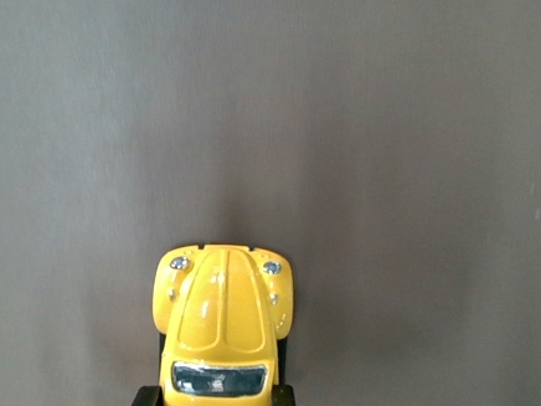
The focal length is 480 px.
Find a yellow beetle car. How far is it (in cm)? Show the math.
Position in the image: (222, 298)
Edges: (160, 383), (273, 383)
Apparent size = 273 - 160 = 113 px
Physical size ~ 3.4 cm
Distance from the camera = focal length * physical size / apparent size = 480 * 3.4 / 113 = 14.4 cm
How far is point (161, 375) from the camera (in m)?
0.146
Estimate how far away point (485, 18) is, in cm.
16.9
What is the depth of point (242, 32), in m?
0.166
